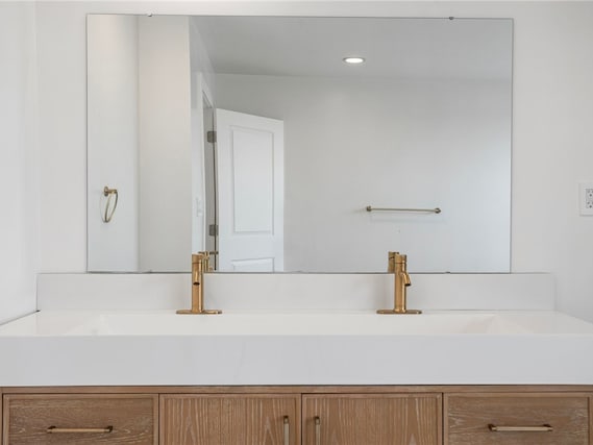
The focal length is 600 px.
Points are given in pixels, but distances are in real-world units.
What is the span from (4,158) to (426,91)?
1.27 m

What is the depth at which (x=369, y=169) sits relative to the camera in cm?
194

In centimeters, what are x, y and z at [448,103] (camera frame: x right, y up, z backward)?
(49, 38, -194)

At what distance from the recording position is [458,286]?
191cm

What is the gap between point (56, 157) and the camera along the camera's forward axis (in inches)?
74.9

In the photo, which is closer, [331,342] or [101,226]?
[331,342]

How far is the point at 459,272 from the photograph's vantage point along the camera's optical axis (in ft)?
6.30

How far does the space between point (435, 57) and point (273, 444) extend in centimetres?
127

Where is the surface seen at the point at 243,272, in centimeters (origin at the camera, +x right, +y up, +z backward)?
(-17, -16, -192)

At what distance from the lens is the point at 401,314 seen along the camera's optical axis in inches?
70.8

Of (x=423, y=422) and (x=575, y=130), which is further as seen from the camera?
(x=575, y=130)

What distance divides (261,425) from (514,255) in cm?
100

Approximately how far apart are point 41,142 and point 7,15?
1.29 ft

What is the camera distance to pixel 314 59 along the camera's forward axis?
1.95m

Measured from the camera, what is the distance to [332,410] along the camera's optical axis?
1438 millimetres

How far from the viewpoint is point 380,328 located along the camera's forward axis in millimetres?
1776

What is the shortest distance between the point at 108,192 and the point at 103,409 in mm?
746

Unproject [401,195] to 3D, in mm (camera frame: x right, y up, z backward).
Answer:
(338, 87, -1941)

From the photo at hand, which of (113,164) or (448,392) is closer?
(448,392)

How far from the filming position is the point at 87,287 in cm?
189

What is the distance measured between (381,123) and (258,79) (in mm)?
418
